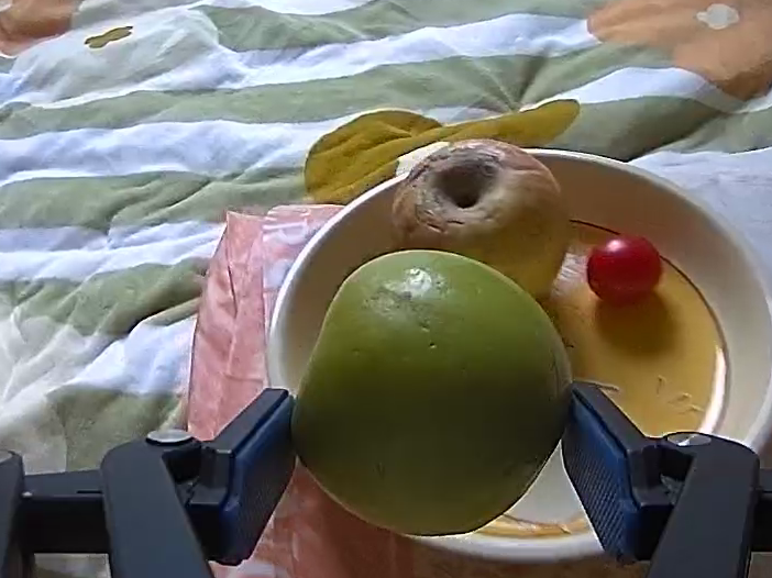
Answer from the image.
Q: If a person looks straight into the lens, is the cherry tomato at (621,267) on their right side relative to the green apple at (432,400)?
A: No.
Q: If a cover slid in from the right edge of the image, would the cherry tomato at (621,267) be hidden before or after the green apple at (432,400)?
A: Before.
